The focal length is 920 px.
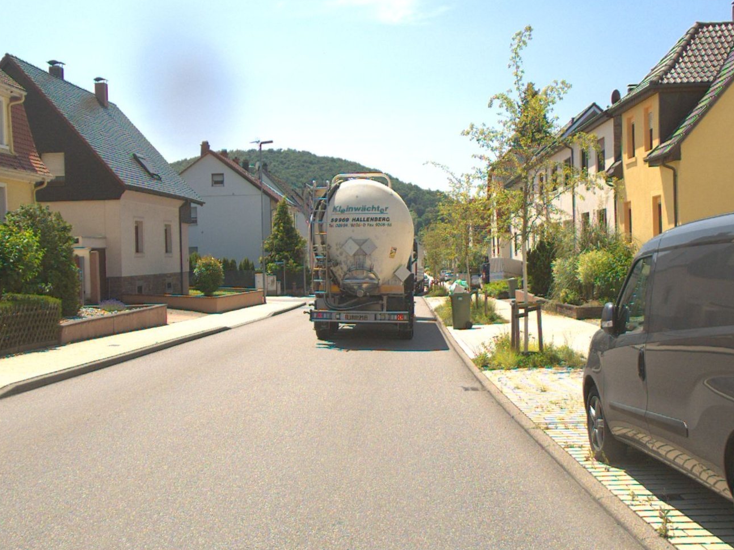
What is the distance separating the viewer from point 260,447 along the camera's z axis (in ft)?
28.2

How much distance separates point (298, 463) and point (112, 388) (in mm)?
6366

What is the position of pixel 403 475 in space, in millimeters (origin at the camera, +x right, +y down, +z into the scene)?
(292, 1530, 7312)

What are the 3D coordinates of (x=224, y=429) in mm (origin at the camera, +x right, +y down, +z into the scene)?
(-1488, 1535, 9521)

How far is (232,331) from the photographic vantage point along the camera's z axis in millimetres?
27330

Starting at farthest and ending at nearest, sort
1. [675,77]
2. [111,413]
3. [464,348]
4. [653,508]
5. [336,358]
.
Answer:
[675,77]
[464,348]
[336,358]
[111,413]
[653,508]

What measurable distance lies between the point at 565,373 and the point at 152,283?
94.9ft

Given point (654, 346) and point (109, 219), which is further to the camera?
point (109, 219)

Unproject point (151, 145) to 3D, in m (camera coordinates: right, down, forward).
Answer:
(-11.51, -6.59, 48.68)

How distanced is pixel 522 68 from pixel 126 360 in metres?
8.92

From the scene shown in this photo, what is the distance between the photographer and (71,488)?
22.3ft

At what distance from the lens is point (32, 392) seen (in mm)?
12625

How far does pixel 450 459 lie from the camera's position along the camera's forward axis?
799cm

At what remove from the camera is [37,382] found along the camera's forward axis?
13.1 meters

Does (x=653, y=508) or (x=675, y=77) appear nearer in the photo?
(x=653, y=508)

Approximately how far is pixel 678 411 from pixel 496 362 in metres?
10.7

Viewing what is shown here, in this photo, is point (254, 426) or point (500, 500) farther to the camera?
point (254, 426)

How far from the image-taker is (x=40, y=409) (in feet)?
36.2

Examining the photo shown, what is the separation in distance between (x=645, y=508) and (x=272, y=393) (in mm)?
7150

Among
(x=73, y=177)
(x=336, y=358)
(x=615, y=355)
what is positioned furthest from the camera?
(x=73, y=177)

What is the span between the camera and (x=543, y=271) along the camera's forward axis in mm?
36715

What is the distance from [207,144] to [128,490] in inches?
2619

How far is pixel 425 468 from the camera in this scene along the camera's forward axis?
24.7 ft
